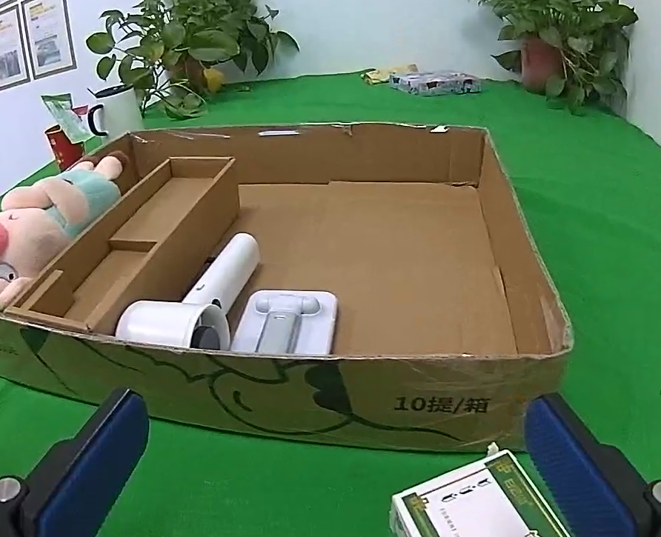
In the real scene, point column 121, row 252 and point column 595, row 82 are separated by 0.936 metres, point to point.
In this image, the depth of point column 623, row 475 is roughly 0.067 metres.
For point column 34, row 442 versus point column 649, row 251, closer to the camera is point column 34, row 442.
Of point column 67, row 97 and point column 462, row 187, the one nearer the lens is point column 462, row 187.
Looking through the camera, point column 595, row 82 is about 0.787 metres away.
